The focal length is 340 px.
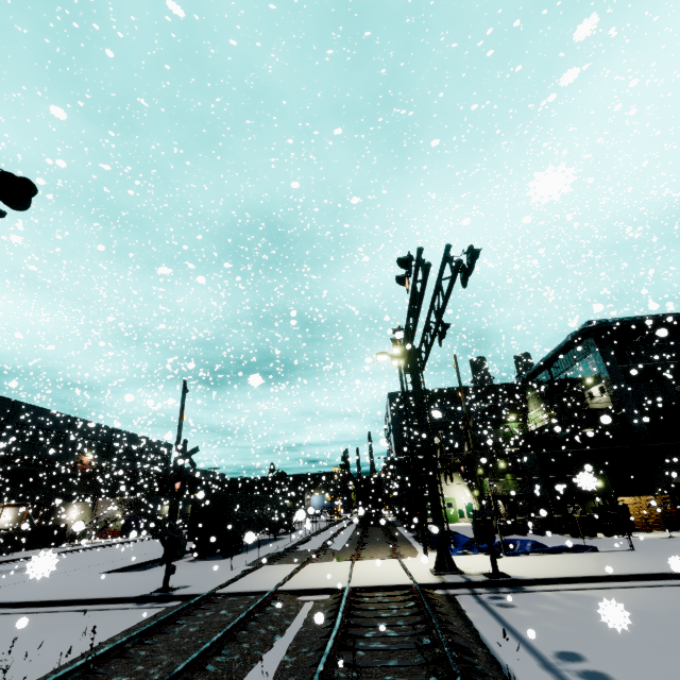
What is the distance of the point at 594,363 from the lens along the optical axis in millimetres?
28234

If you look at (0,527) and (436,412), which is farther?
(0,527)

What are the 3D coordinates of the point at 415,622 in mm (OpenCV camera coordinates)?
(1736, 6446, 7770)

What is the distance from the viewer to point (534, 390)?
38.4 metres

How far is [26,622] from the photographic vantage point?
20.3 feet

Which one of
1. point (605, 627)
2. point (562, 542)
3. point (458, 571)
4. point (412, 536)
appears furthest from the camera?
point (412, 536)

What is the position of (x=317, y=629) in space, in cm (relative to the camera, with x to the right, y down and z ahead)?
(-53, 674, 791)

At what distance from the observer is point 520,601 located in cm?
930

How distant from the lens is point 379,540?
2348cm

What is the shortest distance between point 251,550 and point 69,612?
17.1 metres

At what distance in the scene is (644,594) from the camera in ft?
30.5

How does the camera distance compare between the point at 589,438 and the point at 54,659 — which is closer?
the point at 54,659

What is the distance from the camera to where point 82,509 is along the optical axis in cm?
4578

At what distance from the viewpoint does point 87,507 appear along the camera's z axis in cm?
4666

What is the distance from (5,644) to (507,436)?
1673 inches

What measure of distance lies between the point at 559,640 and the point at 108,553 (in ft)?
115

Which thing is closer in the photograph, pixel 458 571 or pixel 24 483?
pixel 458 571

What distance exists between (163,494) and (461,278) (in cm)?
1286

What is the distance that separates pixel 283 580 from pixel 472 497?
106ft

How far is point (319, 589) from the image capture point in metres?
11.0

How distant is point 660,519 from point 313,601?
2246cm

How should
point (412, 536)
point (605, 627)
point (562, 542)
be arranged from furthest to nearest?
1. point (412, 536)
2. point (562, 542)
3. point (605, 627)

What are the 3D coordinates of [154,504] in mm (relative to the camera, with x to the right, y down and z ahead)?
(-26226, 23220, 48094)
